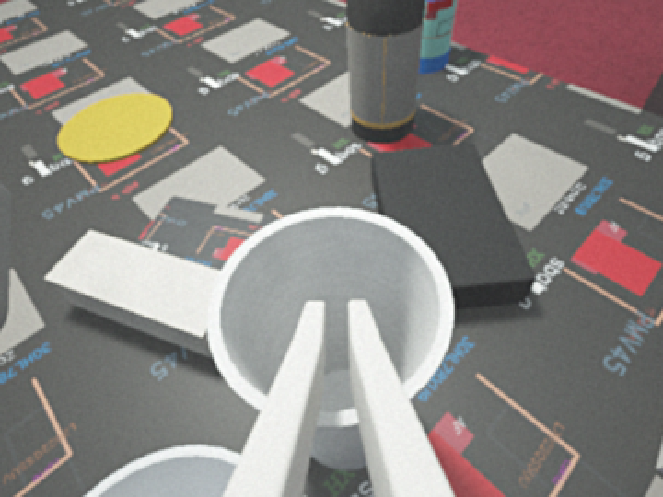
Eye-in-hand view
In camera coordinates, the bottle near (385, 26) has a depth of 9.9 inches.
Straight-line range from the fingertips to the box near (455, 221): 5.7 inches.
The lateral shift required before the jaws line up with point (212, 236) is 3.1 inches left.
